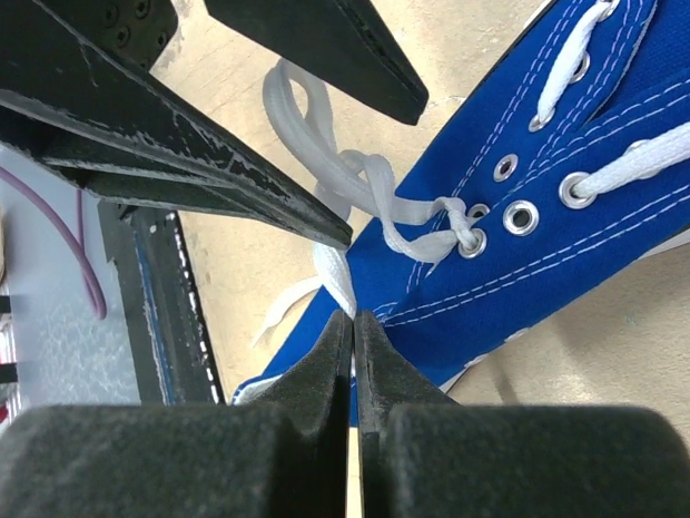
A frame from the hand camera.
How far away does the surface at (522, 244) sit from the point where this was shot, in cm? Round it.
Roughly 13 cm.
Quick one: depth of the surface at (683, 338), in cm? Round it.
It's roughly 15 cm from the lens.
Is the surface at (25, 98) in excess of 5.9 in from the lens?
no
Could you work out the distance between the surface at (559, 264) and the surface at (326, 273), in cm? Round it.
I get 7 cm.
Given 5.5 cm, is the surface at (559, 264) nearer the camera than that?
no
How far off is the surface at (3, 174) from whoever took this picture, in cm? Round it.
Somewhere near 38 cm.
